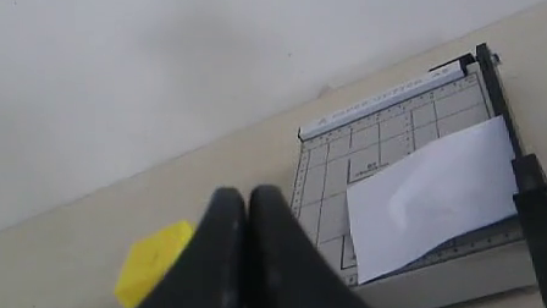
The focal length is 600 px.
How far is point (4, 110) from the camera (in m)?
0.85
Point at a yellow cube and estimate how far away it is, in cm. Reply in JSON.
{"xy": [152, 256], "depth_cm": 51.5}
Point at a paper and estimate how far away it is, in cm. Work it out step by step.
Position in the image: (451, 188)
Edges: (352, 235), (511, 159)
Apparent size = sqrt((511 - 352)^2 + (235 - 159)^2) = 176 px
True size: about 11.9 cm
Depth = focal length * true size / apparent size = 600 * 11.9 / 176 = 40.6 cm
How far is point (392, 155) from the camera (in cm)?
48.5
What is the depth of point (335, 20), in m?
0.69
